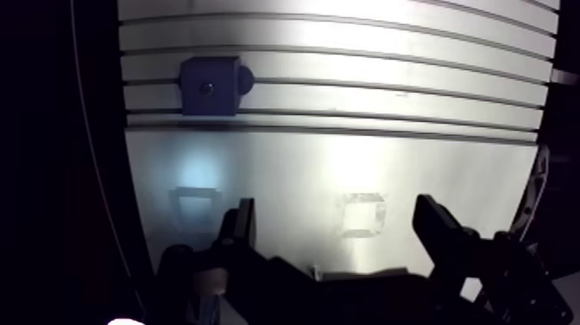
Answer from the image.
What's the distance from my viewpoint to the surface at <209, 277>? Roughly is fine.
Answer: Seen from the camera, the surface at <209, 277> lies at a depth of 12 cm.
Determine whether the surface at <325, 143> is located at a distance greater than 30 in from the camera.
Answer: Nope.
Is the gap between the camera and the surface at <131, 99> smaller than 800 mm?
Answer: Yep.
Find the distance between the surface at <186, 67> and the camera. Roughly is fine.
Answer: The surface at <186, 67> lies at roughly 42 cm from the camera.
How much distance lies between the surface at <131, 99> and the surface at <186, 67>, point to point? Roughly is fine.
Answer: The distance from the surface at <131, 99> to the surface at <186, 67> is 15 cm.
